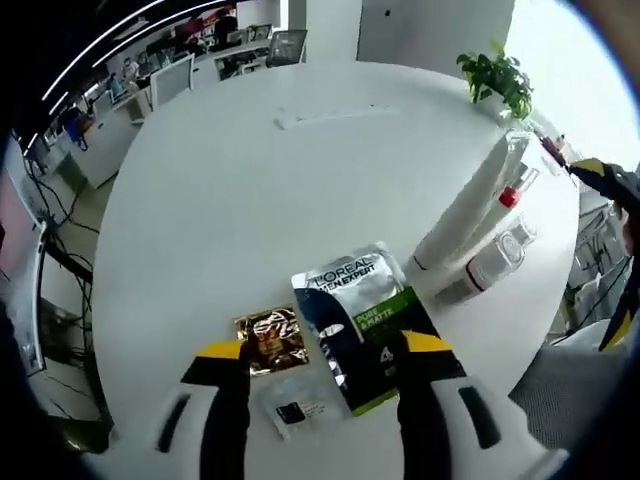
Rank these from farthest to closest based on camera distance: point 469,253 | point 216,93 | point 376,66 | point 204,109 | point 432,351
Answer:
point 376,66, point 216,93, point 204,109, point 469,253, point 432,351

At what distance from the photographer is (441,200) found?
28.6 centimetres

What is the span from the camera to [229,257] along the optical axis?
23.4 cm

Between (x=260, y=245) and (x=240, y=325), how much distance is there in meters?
0.10

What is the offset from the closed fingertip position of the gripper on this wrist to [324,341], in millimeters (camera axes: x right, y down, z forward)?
(3, 48, 64)

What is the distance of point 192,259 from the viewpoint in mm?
231

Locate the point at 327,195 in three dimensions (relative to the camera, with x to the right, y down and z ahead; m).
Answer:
(0.005, -0.060, 0.283)

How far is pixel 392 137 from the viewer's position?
36.8 centimetres

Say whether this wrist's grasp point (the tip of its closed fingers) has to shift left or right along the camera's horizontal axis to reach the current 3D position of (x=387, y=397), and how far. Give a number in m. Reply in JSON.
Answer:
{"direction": "right", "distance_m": 0.065}

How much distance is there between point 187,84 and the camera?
3.416 feet

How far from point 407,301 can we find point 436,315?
1.61 inches

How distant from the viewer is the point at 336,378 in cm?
16.9

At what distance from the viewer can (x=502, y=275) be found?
116 mm

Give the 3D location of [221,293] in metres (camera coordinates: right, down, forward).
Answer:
(-0.115, 0.060, 0.212)

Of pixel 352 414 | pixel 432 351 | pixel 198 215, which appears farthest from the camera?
pixel 198 215

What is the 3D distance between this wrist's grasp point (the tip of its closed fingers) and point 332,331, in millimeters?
80

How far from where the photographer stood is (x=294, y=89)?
500mm

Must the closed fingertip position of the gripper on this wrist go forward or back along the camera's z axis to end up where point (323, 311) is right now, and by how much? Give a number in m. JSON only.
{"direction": "forward", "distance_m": 0.079}

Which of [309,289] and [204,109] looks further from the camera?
[204,109]

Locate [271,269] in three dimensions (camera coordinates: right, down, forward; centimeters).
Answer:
(-5.8, 3.3, 22.8)

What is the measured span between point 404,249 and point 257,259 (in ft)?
0.57

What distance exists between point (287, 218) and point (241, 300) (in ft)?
0.38

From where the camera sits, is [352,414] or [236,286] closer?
[352,414]

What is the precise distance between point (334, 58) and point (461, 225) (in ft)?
9.82

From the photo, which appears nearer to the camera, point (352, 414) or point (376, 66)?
point (352, 414)

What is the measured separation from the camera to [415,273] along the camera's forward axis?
226mm

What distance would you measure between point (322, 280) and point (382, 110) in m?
0.44
